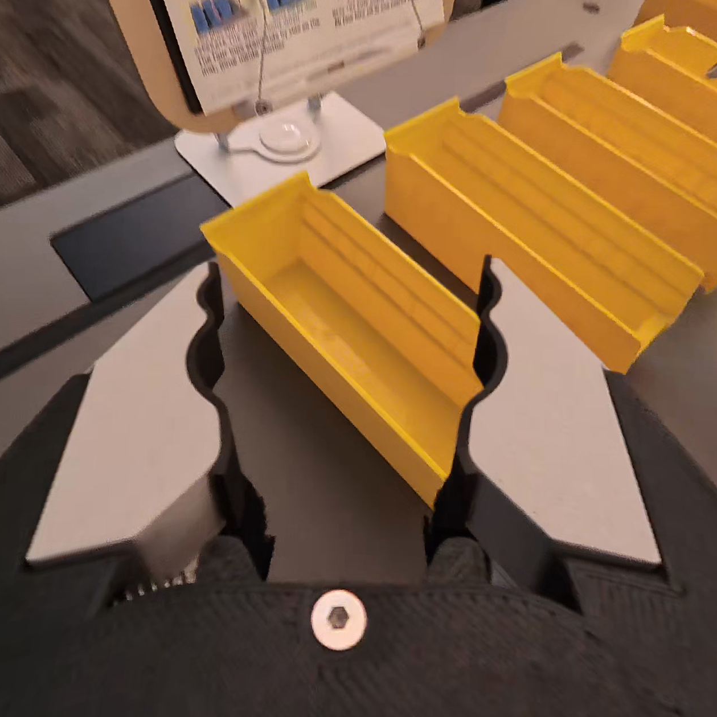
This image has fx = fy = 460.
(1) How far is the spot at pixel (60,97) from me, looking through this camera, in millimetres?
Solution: 1533 millimetres
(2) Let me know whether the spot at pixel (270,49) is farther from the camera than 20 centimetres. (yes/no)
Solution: yes
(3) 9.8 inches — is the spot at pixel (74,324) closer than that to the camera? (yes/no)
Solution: no
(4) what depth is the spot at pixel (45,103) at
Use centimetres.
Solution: 151.3 centimetres
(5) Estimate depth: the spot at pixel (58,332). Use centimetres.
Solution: 39.9 centimetres
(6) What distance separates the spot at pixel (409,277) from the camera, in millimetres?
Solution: 354 millimetres
